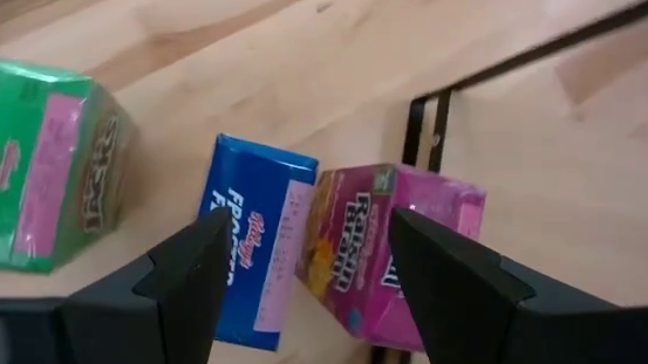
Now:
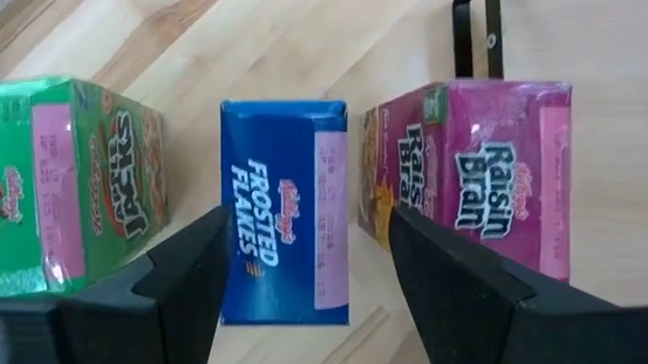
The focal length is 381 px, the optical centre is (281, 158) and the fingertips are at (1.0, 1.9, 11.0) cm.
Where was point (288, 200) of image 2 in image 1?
[254, 230]
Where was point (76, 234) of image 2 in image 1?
[54, 217]
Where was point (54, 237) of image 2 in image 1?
[33, 214]
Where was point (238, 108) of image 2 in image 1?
[231, 143]
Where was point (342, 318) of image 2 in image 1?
[273, 345]
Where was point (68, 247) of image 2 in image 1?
[43, 227]
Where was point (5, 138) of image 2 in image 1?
[15, 114]
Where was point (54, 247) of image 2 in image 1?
[30, 224]
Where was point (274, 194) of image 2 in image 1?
[244, 223]
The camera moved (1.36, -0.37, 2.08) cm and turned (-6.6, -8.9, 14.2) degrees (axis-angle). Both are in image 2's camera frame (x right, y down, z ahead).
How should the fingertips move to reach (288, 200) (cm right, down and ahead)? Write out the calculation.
Same point in image 1: (254, 230)
Lens distortion: small
Corrected for the turn = (254, 230) rotated by (6.6, 8.9, -14.2) degrees = (326, 183)
Parallax in x = 326 - 288 = 38 px
Pixels from centre = 326 - 281 = 45 px
Depth = (focal length * move right - pixels from centre * move ahead) / parallax = (381 * 1.36 - 45 * 2.08) / 38 = (518.16 - 93.6) / 38 = 424.56 / 38 = 11.2 cm
Right of the camera = (x - centre x) * depth / focal length = (288 - 281) * 11.2 / 381 = 0.2 cm
Down from the camera = (y - centre y) * depth / focal length = (200 - 158) * 11.2 / 381 = 1.2 cm
From the fingertips = (right, down, depth) - fingertips = (0.2, 1.2, 11.2) - (1.0, 1.9, 11.0) = (-0.8, -0.7, 0.2) cm
Between the fingers? yes
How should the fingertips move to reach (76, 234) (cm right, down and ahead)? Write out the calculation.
Same point in image 1: (54, 217)
Lens distortion: small
Corrected for the turn = (54, 217) rotated by (6.6, 8.9, -14.2) degrees = (144, 212)
Parallax in x = 144 - 76 = 68 px
Pixels from centre = 144 - 281 = -137 px
Depth = (focal length * move right - pixels from centre * move ahead) / parallax = (381 * 1.36 - (-137) * 2.08) / 68 = (518.16 - (-284.96)) / 68 = 803.12 / 68 = 11.8 cm
Right of the camera = (x - centre x) * depth / focal length = (76 - 281) * 11.8 / 381 = -6.3 cm
Down from the camera = (y - centre y) * depth / focal length = (234 - 158) * 11.8 / 381 = 2.4 cm
From the fingertips = (right, down, depth) - fingertips = (-6.3, 2.4, 11.8) - (1.0, 1.9, 11.0) = (-7.3, 0.5, 0.8) cm
Between the fingers? no
